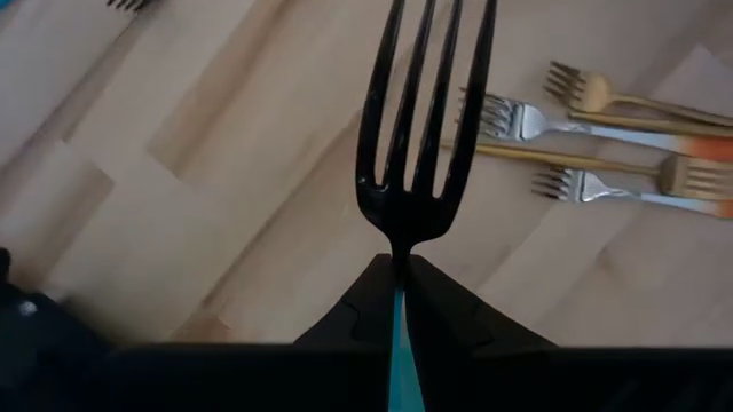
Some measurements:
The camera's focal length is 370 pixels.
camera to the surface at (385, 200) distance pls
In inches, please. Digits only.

4.0

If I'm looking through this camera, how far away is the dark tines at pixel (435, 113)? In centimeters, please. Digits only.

9.6

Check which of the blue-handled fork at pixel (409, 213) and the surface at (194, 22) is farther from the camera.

surface at (194, 22)

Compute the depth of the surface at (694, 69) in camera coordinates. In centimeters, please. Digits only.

24.1

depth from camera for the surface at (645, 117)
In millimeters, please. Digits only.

244

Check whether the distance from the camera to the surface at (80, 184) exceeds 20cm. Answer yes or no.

Yes

